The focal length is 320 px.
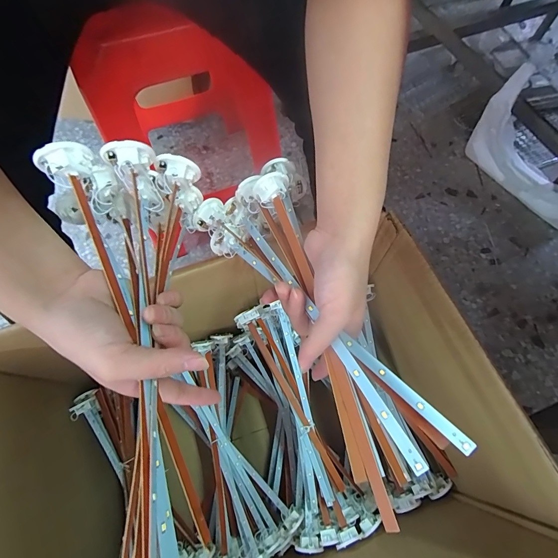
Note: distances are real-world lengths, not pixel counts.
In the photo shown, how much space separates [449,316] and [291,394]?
258mm

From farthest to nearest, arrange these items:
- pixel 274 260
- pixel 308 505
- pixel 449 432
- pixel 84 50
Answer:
pixel 308 505 → pixel 84 50 → pixel 274 260 → pixel 449 432

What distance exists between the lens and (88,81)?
1.408ft

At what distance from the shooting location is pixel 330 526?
0.448 metres

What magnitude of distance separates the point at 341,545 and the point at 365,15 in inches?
22.89

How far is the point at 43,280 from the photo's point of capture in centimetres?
21.6

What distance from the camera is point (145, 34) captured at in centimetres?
42.3

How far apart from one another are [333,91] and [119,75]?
1.133 feet

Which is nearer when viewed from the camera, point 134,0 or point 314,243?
point 314,243

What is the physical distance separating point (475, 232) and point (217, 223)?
0.770 metres

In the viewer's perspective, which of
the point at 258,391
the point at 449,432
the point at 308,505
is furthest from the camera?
the point at 258,391

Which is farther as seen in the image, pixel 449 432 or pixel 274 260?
pixel 274 260

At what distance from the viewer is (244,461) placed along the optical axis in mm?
494

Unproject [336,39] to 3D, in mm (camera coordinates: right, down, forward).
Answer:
(45, -189, 250)

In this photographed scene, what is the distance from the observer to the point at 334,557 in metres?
0.424

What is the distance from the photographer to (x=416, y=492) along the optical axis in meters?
0.452

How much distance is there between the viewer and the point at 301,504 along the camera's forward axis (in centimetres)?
47.6

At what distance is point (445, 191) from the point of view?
0.895 m

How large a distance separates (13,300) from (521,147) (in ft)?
4.151

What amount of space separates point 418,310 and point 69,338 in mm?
375

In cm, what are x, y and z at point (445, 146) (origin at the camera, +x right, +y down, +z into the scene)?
(51.1, -40.7, 97.4)

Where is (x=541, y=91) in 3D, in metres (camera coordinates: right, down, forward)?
(0.903, -0.645, 1.089)

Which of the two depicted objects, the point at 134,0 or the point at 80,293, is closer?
the point at 80,293
